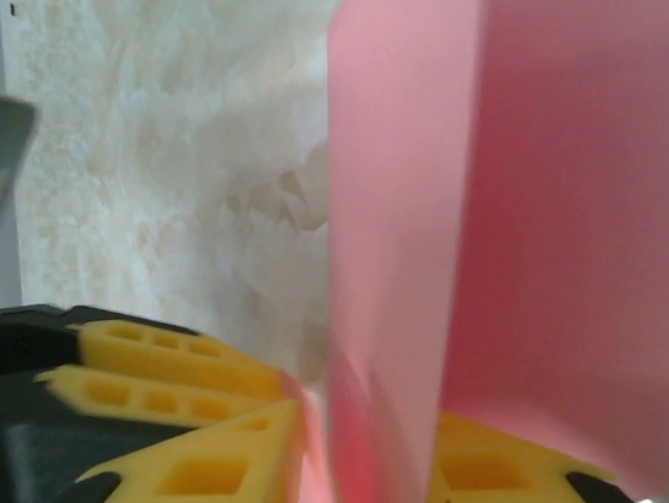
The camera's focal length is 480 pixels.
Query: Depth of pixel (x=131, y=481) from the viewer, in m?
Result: approximately 0.063 m
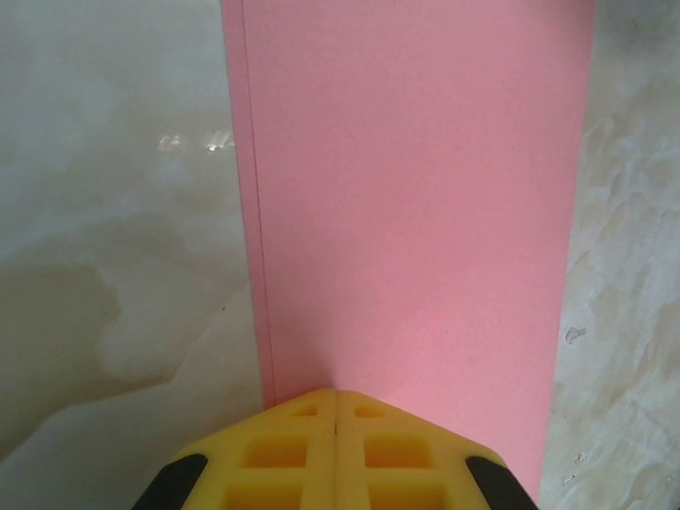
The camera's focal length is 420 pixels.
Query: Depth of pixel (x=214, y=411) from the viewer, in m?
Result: approximately 0.078 m
